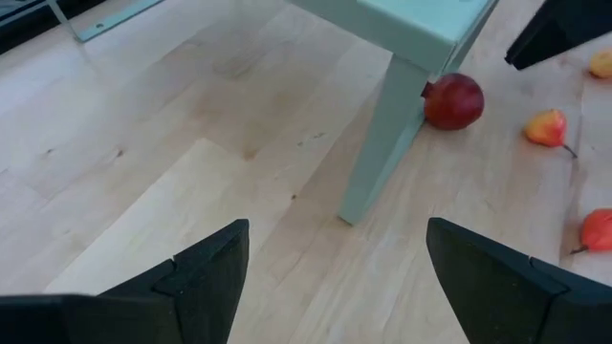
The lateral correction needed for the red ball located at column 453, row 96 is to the right.
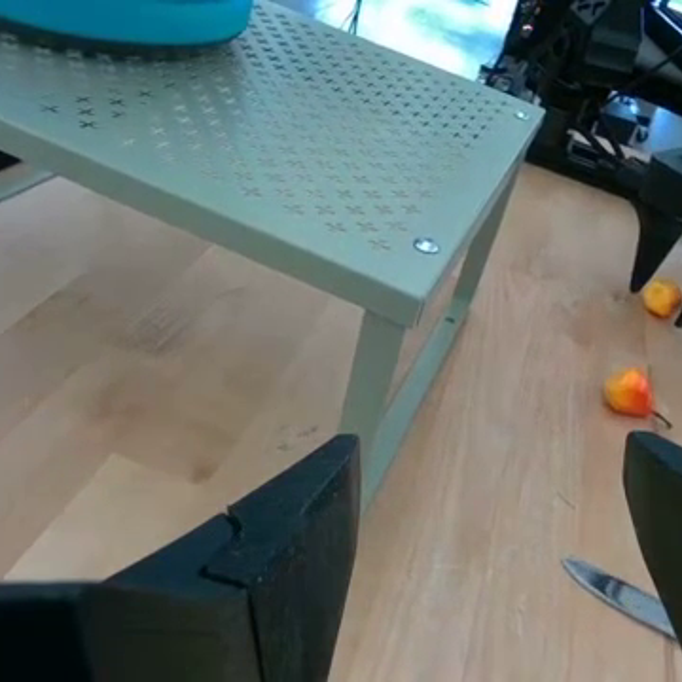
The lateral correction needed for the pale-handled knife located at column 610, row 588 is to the right.
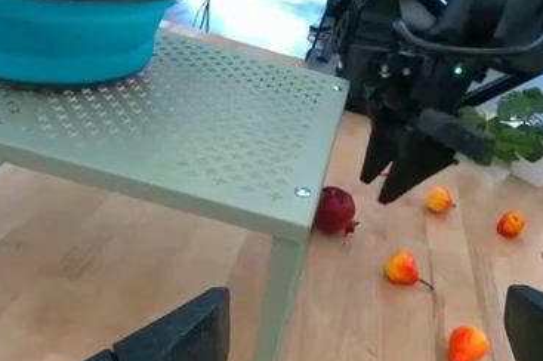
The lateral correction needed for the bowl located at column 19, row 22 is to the left.
